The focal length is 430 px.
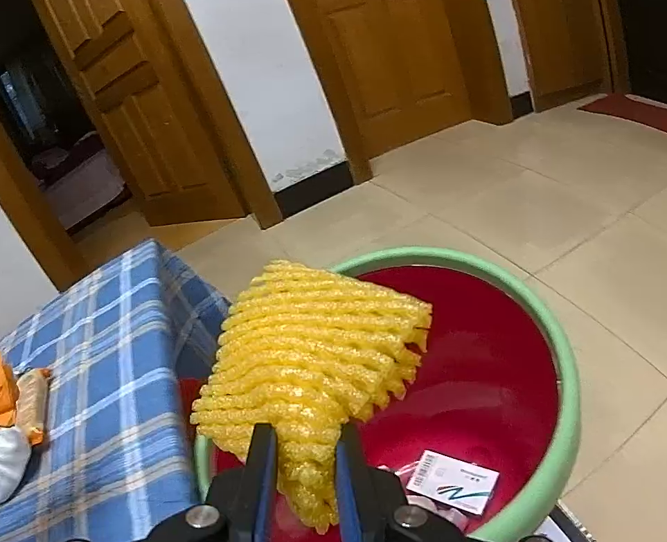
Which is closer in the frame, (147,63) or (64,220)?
(147,63)

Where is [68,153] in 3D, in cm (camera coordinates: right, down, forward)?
(-237.0, -116.5, 325.5)

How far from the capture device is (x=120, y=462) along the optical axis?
0.726ft

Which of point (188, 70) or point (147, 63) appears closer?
point (188, 70)

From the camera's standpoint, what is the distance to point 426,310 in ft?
0.473

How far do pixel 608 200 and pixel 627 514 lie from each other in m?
1.087

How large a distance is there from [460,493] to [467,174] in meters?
1.482

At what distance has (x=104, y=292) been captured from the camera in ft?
1.409

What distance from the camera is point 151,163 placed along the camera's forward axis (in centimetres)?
203.1

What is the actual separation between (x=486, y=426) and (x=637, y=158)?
1.678 m

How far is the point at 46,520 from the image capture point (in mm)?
194

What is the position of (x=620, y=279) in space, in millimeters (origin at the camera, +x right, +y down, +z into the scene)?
(764, -4, 945)

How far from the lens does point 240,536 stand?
2.62 inches

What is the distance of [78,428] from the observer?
25.9 centimetres

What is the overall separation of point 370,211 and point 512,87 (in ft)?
3.809

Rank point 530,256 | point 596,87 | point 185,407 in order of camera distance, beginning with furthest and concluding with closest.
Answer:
point 596,87 → point 530,256 → point 185,407

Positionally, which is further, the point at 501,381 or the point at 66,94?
the point at 66,94

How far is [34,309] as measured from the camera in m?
1.490

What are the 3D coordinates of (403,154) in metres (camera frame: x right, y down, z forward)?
(0.342, -0.571, 2.007)

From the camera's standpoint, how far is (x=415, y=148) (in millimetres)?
2036

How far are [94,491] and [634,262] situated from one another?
126.6 cm

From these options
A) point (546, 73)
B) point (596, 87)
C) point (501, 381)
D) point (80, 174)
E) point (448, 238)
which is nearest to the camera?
point (501, 381)

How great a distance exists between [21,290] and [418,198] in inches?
65.50
